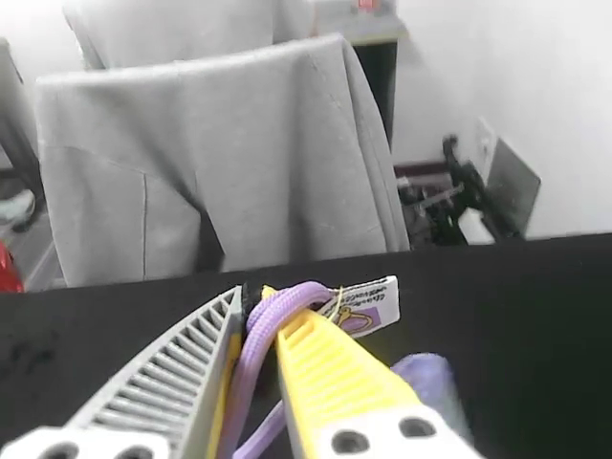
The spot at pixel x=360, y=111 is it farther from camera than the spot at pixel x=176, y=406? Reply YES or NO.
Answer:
YES
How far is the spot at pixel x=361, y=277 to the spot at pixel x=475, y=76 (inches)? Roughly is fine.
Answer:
58 inches
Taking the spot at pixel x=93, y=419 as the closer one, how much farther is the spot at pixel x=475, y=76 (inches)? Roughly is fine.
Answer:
65 inches
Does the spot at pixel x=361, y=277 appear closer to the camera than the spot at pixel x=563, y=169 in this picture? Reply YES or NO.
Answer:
YES
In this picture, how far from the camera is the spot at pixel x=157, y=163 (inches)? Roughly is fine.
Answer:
27 inches
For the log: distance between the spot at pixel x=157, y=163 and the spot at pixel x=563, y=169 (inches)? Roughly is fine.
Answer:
45 inches
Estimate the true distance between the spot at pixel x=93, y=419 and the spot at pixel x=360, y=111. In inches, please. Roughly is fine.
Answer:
27 inches
